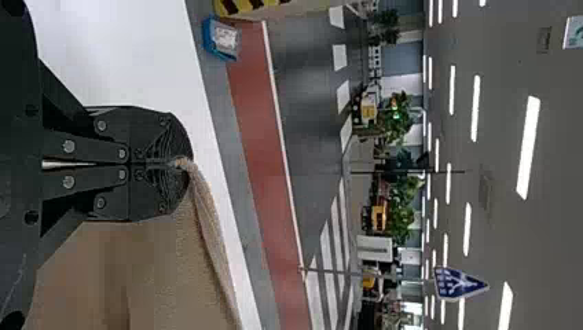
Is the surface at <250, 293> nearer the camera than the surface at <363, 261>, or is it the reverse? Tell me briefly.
The surface at <250, 293>, it seems.

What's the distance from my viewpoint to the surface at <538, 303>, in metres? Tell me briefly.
Somewhere near 3.52 m.

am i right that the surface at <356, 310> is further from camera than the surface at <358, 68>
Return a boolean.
False

